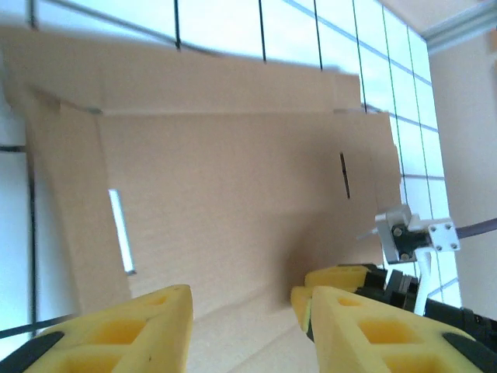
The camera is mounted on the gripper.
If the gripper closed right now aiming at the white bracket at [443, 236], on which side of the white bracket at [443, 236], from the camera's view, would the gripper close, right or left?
Left
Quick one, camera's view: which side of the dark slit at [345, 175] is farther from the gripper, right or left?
Right
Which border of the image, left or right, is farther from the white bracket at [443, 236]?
Left
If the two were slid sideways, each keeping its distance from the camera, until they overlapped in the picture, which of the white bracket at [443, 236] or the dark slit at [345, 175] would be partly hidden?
The dark slit
